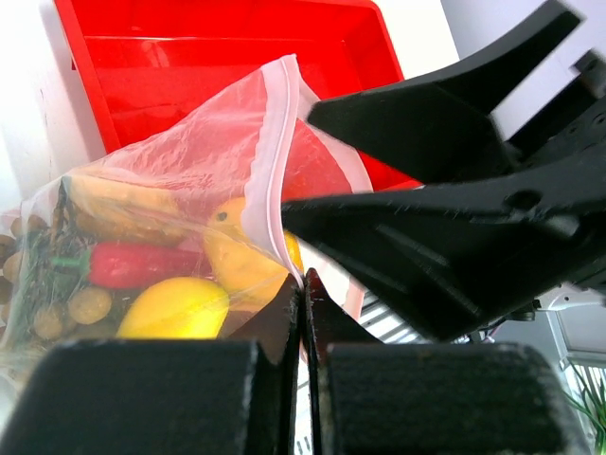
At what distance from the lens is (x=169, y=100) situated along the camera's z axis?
42.6 cm

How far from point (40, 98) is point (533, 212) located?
1.428ft

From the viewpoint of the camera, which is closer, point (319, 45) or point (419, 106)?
point (419, 106)

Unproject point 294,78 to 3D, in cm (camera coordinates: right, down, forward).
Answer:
(-0.4, -6.1, 14.9)

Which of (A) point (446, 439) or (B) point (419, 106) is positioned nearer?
(A) point (446, 439)

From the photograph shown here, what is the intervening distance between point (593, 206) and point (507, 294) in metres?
0.045

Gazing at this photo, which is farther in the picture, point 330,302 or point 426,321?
point 426,321

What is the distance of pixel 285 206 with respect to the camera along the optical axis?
127 mm

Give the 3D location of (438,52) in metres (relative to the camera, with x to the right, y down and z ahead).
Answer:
(0.289, -0.373, 0.767)

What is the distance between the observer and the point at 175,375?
31 millimetres

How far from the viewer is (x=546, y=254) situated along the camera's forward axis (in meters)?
0.116

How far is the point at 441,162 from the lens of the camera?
0.617 ft

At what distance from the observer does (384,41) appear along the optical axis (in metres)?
0.559

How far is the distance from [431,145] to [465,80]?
1.37 inches

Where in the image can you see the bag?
(180, 161)

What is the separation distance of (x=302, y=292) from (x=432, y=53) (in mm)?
787

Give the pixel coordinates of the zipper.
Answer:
(268, 152)

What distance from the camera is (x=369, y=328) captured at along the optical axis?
53.6 centimetres

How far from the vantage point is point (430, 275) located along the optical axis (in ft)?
0.441
